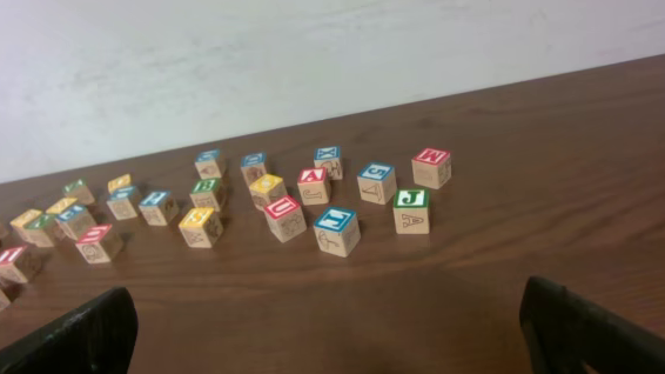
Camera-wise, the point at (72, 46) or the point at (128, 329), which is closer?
point at (128, 329)
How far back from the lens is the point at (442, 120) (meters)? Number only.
0.536
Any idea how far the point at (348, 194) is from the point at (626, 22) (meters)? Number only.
0.487
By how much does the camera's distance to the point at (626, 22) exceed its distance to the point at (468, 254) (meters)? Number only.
0.228
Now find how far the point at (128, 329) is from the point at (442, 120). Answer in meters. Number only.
0.506
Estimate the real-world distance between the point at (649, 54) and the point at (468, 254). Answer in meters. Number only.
0.506
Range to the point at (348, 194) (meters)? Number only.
0.429
